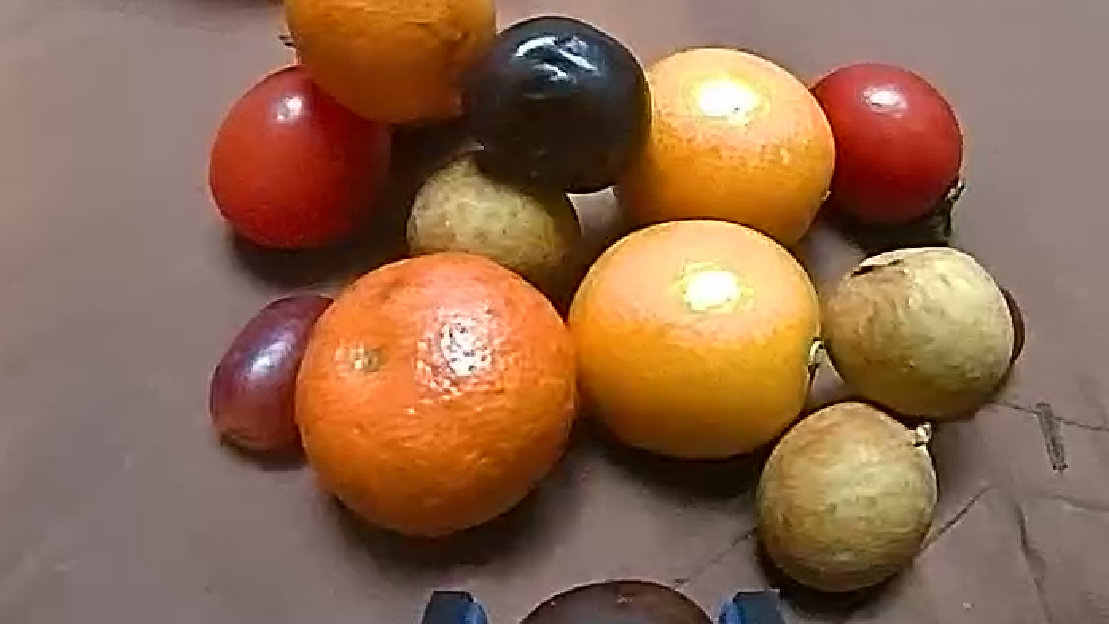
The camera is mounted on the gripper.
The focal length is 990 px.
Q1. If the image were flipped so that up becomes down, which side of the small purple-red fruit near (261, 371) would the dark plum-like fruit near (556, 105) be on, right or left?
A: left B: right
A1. B

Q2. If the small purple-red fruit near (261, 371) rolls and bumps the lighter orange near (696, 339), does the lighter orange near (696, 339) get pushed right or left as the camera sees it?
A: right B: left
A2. A

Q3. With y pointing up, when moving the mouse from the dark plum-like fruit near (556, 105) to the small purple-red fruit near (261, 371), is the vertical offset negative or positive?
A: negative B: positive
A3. A

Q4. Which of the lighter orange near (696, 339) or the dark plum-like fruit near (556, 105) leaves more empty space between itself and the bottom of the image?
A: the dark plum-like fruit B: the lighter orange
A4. A

